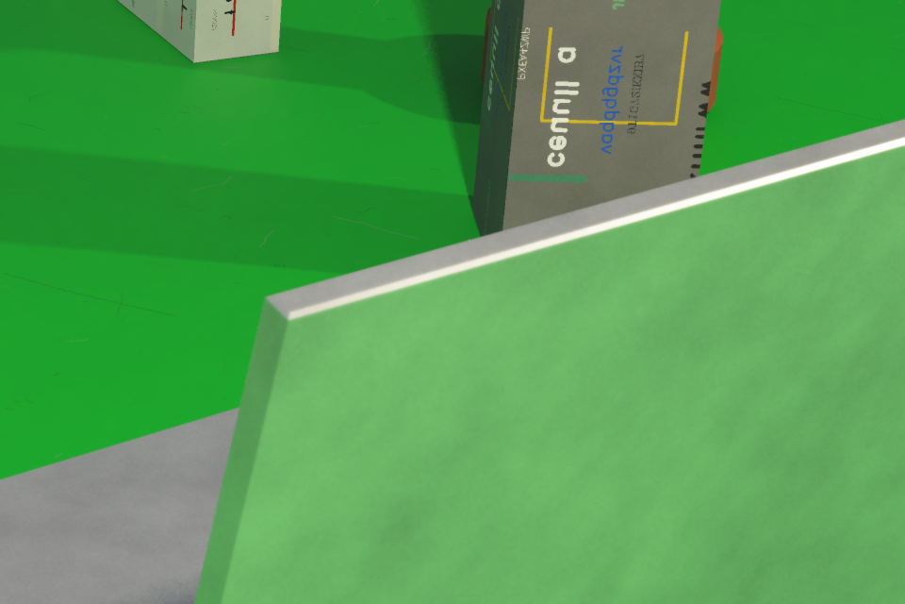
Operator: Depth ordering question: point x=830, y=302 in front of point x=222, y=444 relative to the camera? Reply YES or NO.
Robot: YES
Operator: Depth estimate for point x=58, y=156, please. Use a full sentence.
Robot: The distance from the camera to point x=58, y=156 comes out to 1.230 m.
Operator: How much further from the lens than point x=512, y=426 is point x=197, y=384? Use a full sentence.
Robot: The extra depth of point x=197, y=384 over point x=512, y=426 is 0.381 m.
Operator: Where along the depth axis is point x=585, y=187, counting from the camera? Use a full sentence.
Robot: Point x=585, y=187 lies at roughly 1.140 m from the camera.
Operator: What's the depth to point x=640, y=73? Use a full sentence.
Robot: In camera coordinates, point x=640, y=73 has a depth of 1.123 m.
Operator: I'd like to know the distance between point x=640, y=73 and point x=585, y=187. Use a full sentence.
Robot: Point x=640, y=73 and point x=585, y=187 sit about 0.048 m from each other.
